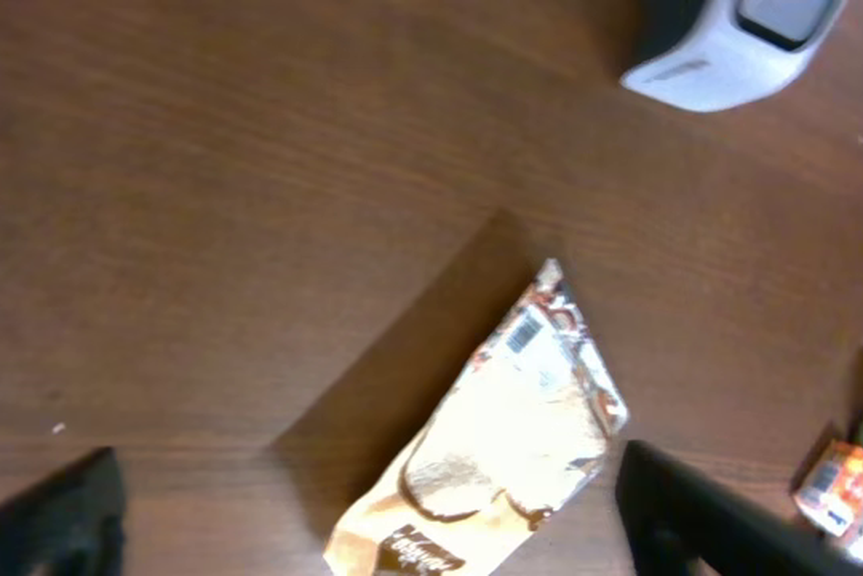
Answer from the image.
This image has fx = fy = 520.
The estimated depth of the snack bag at (505,453) from the camera is 0.318 metres.
Relative to the end effector, the snack bag at (505,453) falls on the right.
The TCP must translate sideways to align with the barcode label at (529,327), by 0.096 metres right.
Along the tool axis, the barcode label at (529,327) sits beyond the tool tip by 0.204 metres.
